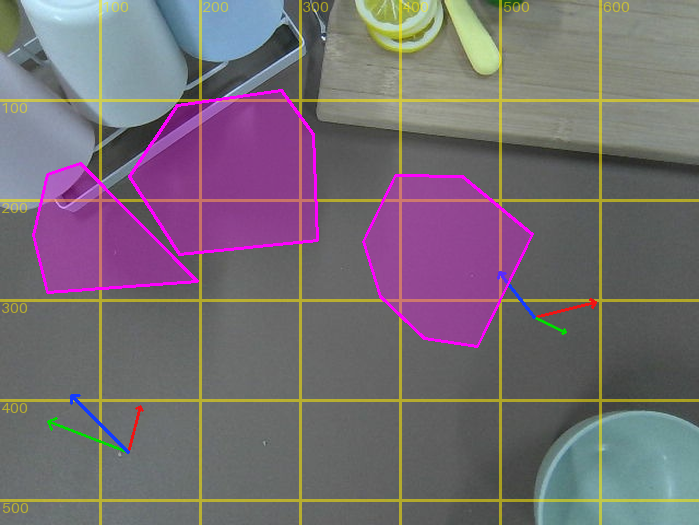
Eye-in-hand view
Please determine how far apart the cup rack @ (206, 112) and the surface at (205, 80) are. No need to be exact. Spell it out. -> three centimetres
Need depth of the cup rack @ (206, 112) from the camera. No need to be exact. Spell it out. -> thirty-nine centimetres
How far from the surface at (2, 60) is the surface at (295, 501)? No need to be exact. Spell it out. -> thirty-three centimetres
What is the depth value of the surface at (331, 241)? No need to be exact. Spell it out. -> thirty-nine centimetres
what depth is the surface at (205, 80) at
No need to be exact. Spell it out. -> forty centimetres
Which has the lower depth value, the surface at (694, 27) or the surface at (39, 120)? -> the surface at (39, 120)
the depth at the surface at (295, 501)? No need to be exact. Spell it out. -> thirty-eight centimetres
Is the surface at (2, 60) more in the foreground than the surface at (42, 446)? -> yep
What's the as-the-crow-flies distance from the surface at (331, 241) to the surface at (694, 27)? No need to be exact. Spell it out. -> thirty-two centimetres
